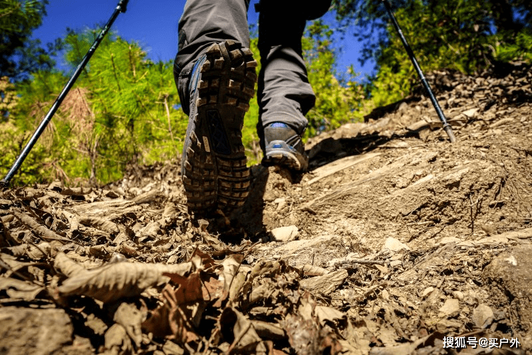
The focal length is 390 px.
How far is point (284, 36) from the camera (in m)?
0.904
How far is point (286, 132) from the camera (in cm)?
81.2
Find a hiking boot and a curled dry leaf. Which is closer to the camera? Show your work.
Hiking boot: at (218, 129), depth ≈ 61.8 cm
Curled dry leaf: at (116, 278), depth ≈ 35.3 cm
Comparison: 35.3 < 61.8
Answer: curled dry leaf
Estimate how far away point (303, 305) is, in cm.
40.7
